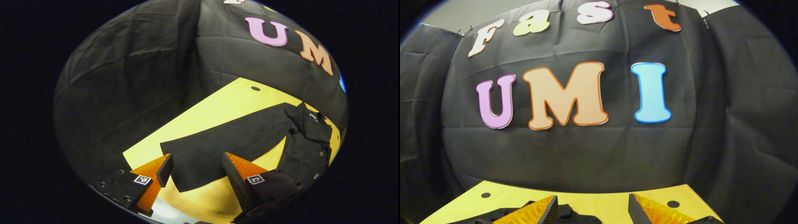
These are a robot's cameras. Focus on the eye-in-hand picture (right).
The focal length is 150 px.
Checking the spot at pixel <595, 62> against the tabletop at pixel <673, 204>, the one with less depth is the tabletop at pixel <673, 204>.
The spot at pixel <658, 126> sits 0.619 m from the camera.
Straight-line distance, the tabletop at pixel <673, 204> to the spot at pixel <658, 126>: 0.376 m.
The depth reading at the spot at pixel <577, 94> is 0.639 m.
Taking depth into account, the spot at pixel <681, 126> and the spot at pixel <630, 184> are 0.386 m apart.
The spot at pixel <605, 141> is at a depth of 0.625 m.
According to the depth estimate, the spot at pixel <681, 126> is 0.614 m from the camera.
